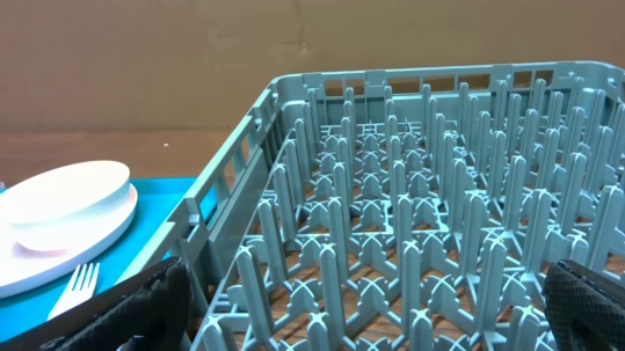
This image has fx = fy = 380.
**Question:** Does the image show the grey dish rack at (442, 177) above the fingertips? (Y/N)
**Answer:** Y

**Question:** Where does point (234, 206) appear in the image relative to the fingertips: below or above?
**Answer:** above

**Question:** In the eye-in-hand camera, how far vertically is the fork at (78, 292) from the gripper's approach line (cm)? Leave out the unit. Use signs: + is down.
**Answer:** +18.0

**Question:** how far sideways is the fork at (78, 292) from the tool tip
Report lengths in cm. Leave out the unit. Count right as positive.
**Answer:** -24.9

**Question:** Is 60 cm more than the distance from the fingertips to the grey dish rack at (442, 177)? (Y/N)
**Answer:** Y

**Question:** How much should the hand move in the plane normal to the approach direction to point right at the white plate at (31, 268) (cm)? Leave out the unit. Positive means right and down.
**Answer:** [-31.3, +18.1]

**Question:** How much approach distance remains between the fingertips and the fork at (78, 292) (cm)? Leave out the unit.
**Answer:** 16.2

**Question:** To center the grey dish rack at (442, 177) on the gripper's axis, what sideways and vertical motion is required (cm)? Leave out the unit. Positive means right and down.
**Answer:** [+7.9, +13.6]

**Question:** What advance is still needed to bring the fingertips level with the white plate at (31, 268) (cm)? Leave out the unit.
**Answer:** 19.1

